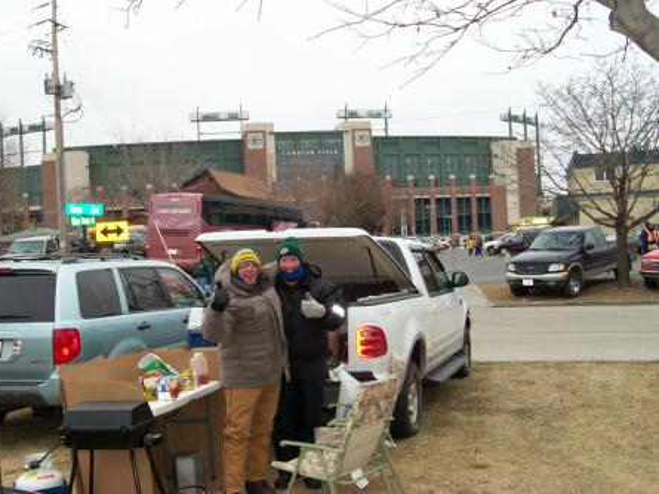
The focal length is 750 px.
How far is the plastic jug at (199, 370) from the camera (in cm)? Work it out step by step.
Opposite edges: (196, 351), (203, 384)
Actual size ≈ 25.0 cm
Size in the image = √((203 - 196)² + (384 - 351)²) = 34 px
Depth = focal length · actual size / size in the image = 750 · 25.0 / 34 = 551.5 cm
